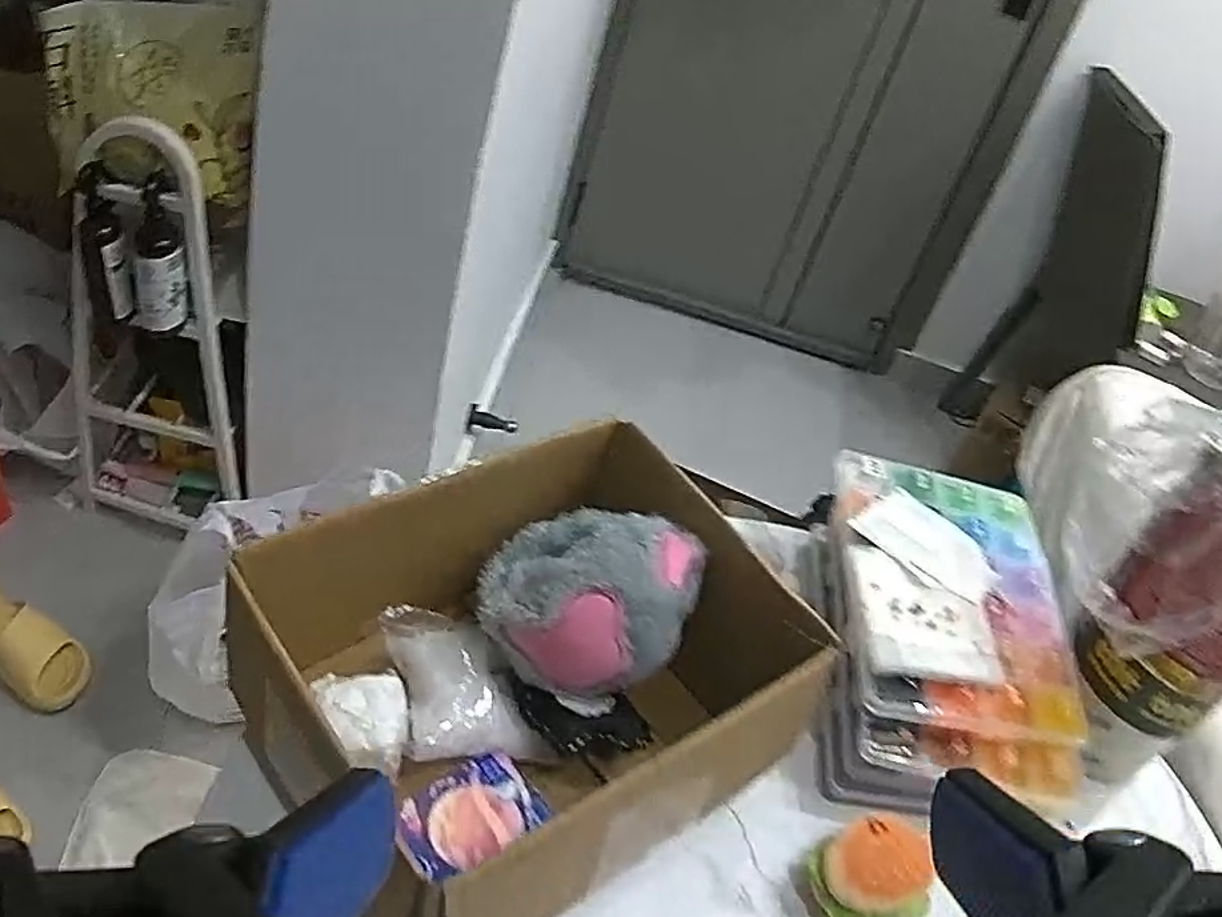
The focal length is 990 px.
Query: in this photo, which way does the grey plush toy at <584, 599> have to slide to end up at the cardboard box at <311, 592>: right or left?
1. right
2. left
Result: 2. left
Query: Is the measured width of the grey plush toy at <584, 599> below 50mm?
1. No
2. Yes
Result: 1. No
